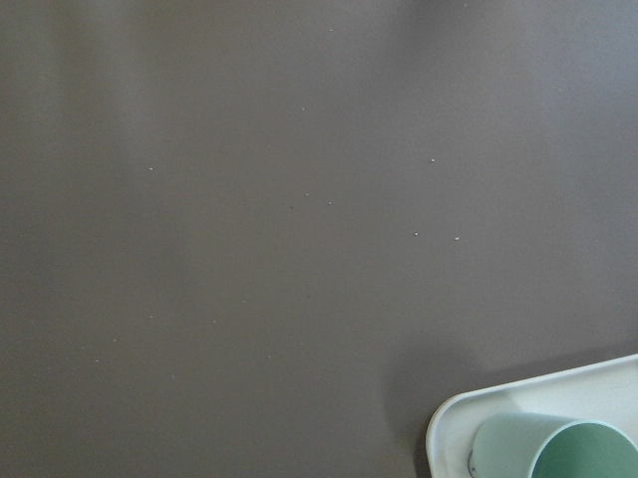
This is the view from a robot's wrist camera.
closer one? the point at x=574, y=439 / the point at x=534, y=54
=> the point at x=574, y=439
closer one? the point at x=328, y=26 / the point at x=117, y=297
=> the point at x=117, y=297
depth of the point at x=446, y=212
Use cm.
=> 34.9 centimetres
If you measured straight from the point at x=178, y=170 to the point at x=117, y=297 with a ruler, what would you get in cm?
=> 9.5 centimetres
Between the point at x=459, y=217 and the point at x=328, y=26, how far is it in cm?
=> 17.9 centimetres
Find the depth of the point at x=459, y=217. Use cm.
=> 35.0 centimetres
